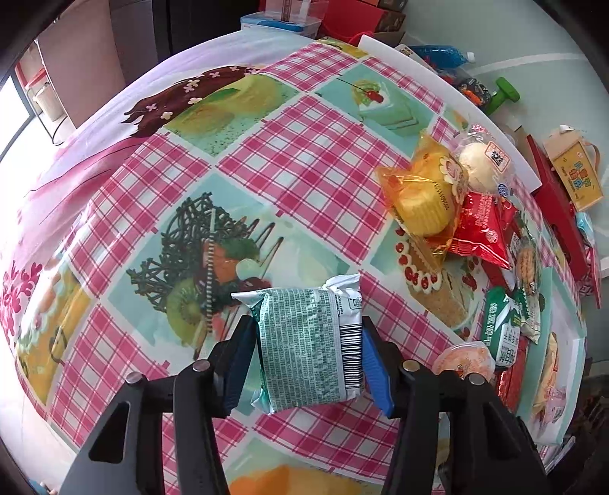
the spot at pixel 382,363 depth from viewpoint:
7.9 centimetres
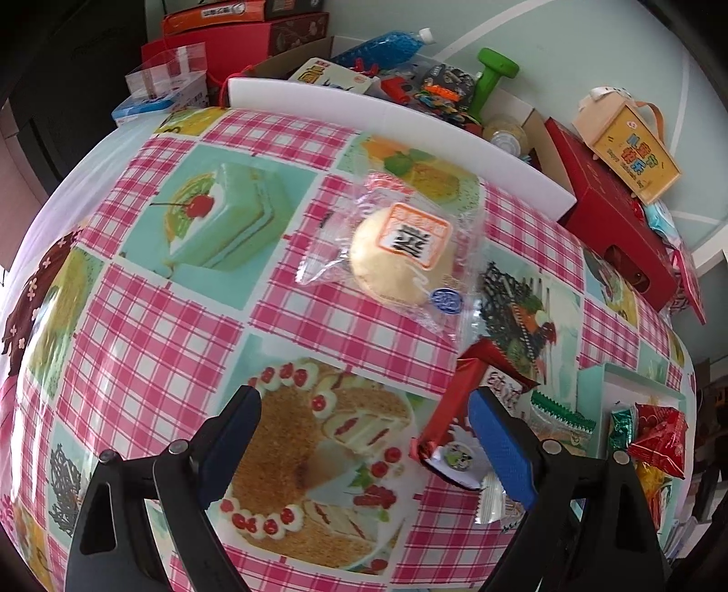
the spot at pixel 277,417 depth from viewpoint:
13.4 centimetres
